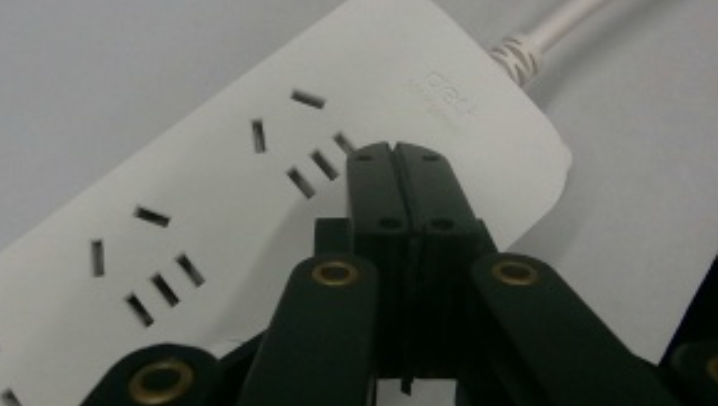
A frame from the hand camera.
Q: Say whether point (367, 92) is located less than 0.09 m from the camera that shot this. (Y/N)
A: N.
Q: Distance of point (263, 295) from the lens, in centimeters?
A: 10.8 cm.
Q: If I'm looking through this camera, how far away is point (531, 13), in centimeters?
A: 16.2 cm.
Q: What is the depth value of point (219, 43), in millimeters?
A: 156 mm.
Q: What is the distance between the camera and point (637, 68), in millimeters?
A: 158 mm.
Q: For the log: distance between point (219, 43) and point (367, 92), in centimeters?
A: 6.0 cm.
